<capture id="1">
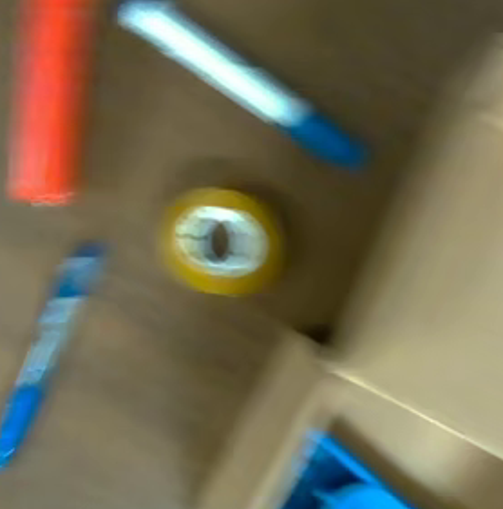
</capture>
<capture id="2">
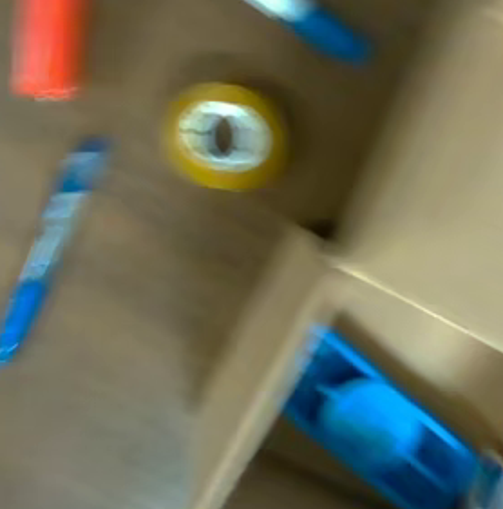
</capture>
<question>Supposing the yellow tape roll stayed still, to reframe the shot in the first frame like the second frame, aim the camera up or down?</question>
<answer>down</answer>
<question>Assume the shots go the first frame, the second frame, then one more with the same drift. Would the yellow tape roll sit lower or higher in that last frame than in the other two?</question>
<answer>higher</answer>
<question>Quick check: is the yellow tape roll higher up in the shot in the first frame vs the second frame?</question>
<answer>no</answer>
